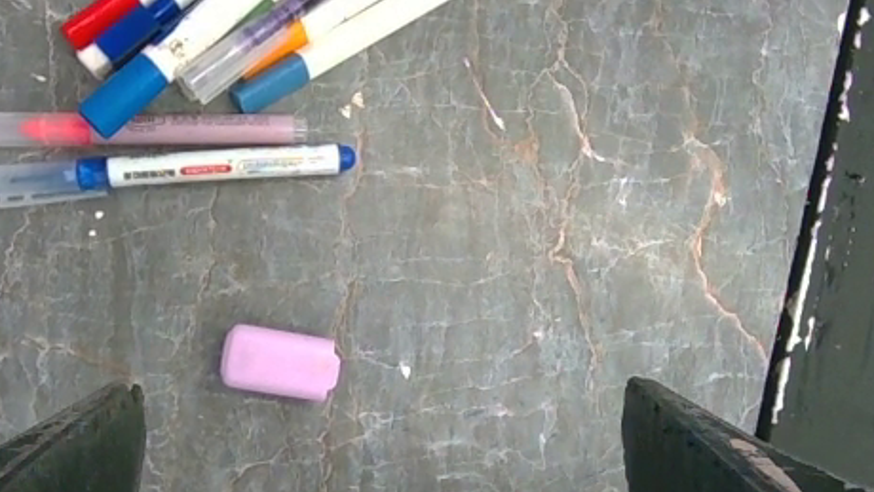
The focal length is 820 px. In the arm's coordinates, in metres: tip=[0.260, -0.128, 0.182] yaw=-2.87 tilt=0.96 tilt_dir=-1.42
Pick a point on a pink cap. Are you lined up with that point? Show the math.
Pink cap: pixel (280, 363)
Where the gripper would land if lowered vertically: (315, 380)
Offset right in the picture ≈ -0.013 m
Offset up in the picture ≈ 0.006 m
Picture right, in the arm's axes = (cos(yaw), sin(yaw)) = (cos(-2.87), sin(-2.87)) = (-0.963, -0.268)
Picture up, in the arm's axes = (-sin(yaw), cos(yaw)) = (0.268, -0.963)
Move = offset right · picture right + offset up · picture up = -0.013 · (-0.963, -0.268) + 0.006 · (0.268, -0.963) = (0.014, -0.002) m
New position = tip + move = (0.260, -0.128) + (0.014, -0.002) = (0.274, -0.130) m
Length of the move = √(0.014² + (-0.002)²) = 0.014 m
Lined up (within 0.02 m)? 0.014 < 0.02, so yes
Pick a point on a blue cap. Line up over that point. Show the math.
Blue cap: pixel (285, 76)
Where the gripper would land if lowered vertically: (315, 380)
Offset right in the picture ≈ -0.011 m
Offset up in the picture ≈ 0.116 m
Picture right, in the arm's axes = (cos(yaw), sin(yaw)) = (cos(-2.87), sin(-2.87)) = (-0.963, -0.268)
Picture up, in the arm's axes = (-sin(yaw), cos(yaw)) = (0.268, -0.963)
Move = offset right · picture right + offset up · picture up = -0.011 · (-0.963, -0.268) + 0.116 · (0.268, -0.963) = (0.042, -0.109) m
New position = tip + move = (0.260, -0.128) + (0.042, -0.109) = (0.302, -0.237) m
Length of the move = √(0.042² + (-0.109)²) = 0.117 m
Lined up before the move (within 0.02 m)? 0.117 ≥ 0.02, so no
